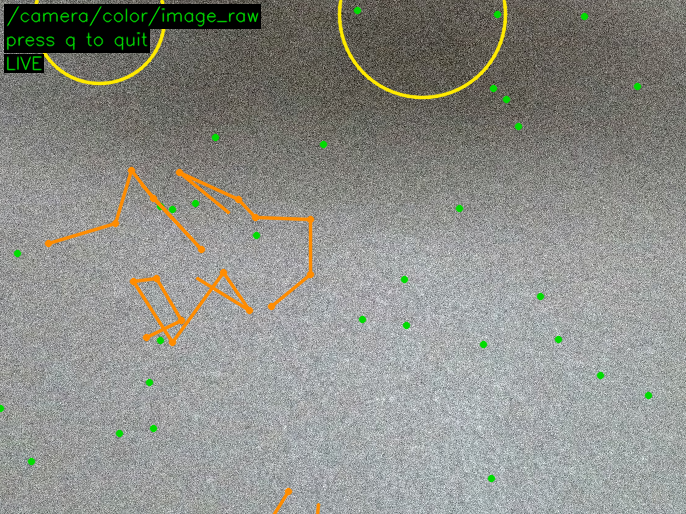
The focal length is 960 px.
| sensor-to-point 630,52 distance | 15 cm |
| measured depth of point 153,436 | 15 cm |
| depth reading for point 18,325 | 15 cm |
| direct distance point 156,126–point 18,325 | 4 cm |
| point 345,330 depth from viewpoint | 15 cm |
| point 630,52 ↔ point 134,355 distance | 9 cm |
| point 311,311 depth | 15 cm |
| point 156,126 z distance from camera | 15 cm |
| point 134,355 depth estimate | 15 cm |
